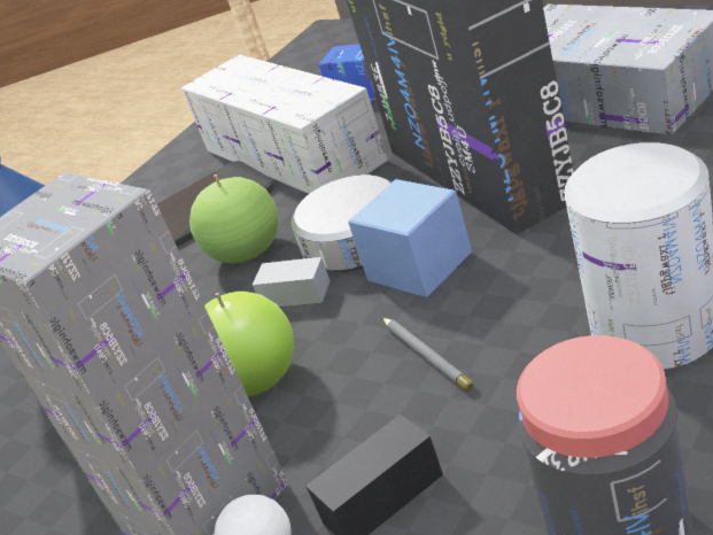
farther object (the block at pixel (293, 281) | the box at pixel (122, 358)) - The block.
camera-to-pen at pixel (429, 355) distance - 60.5 cm.
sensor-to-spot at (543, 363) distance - 42.7 cm.
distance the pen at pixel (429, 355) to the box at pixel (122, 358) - 21.6 cm.
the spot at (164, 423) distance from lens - 48.0 cm.
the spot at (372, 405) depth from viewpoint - 59.3 cm.
